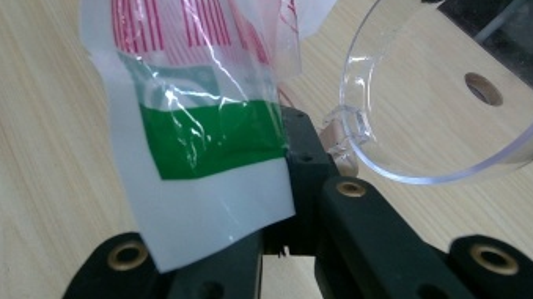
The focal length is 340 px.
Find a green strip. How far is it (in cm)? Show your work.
Pixel: (206, 140)
Edge pixels: (212, 106), (214, 172)
Size in pixels = √((214 - 212)² + (172 - 106)²) = 66 px
Actual size ≈ 1.3 cm
Distance = focal length × actual size / size in pixels = 340 × 1.3 / 66 = 6.7 cm
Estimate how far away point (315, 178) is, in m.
0.080
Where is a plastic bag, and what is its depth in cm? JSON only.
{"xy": [176, 33], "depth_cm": 6.7}
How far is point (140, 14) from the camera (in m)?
0.065
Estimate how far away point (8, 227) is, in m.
0.174
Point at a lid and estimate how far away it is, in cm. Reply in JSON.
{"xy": [455, 14], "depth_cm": 12.9}
